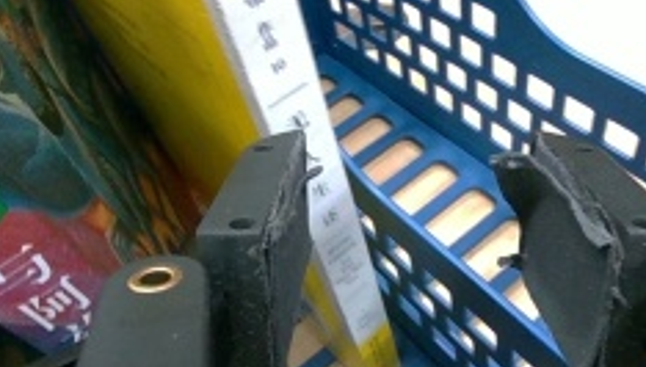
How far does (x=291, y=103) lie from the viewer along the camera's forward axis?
0.121m

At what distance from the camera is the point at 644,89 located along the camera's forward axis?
0.573 ft

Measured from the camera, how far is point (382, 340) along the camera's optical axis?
0.198 meters

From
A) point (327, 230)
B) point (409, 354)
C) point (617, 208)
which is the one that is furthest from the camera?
point (409, 354)

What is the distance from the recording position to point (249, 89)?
0.377 feet

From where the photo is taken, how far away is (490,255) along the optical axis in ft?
0.818

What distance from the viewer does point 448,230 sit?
0.261 meters

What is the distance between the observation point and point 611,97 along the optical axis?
18.6cm

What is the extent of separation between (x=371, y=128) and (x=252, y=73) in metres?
0.205

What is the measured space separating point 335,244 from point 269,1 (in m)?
0.067

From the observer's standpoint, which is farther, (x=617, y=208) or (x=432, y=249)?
(x=432, y=249)

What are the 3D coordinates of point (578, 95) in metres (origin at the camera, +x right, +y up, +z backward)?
(0.087, 0.030, -0.198)

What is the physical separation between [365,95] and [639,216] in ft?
0.840

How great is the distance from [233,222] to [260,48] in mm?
43

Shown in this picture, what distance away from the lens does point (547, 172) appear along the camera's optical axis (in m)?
0.097

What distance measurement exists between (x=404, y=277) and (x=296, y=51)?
0.101 metres

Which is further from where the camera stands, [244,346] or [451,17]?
[451,17]

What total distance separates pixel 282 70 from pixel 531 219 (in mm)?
54

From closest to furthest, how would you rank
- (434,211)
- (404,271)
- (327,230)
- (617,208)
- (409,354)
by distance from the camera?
1. (617,208)
2. (327,230)
3. (404,271)
4. (409,354)
5. (434,211)

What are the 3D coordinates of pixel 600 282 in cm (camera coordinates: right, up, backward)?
(3.8, -1.4, -7.9)

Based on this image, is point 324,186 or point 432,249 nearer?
point 324,186

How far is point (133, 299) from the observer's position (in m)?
0.069

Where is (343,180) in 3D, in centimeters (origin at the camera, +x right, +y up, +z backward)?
(0.5, 0.1, -14.2)
